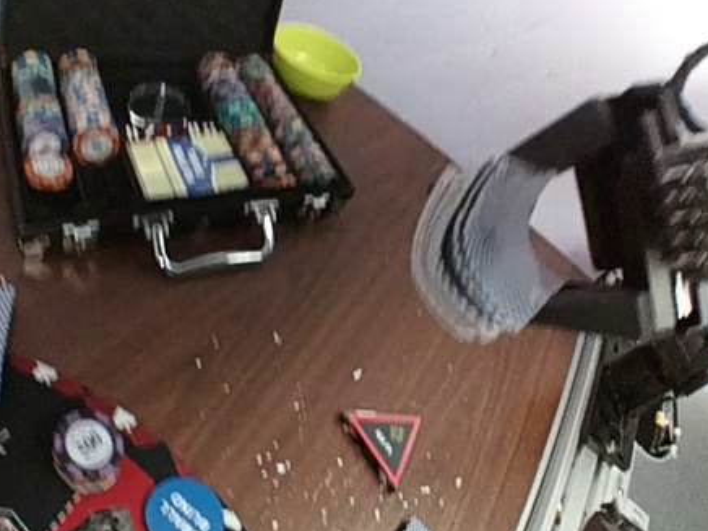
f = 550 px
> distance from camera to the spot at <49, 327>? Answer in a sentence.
The spot at <49, 327> appears at a camera distance of 32.4 cm.
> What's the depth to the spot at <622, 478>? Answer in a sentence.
From the viewpoint of this photo, the spot at <622, 478> is 47.4 cm away.
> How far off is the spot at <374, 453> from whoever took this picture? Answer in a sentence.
The spot at <374, 453> is at a depth of 36.9 cm.
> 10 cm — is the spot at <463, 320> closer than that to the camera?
nope
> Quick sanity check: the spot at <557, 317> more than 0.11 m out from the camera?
yep
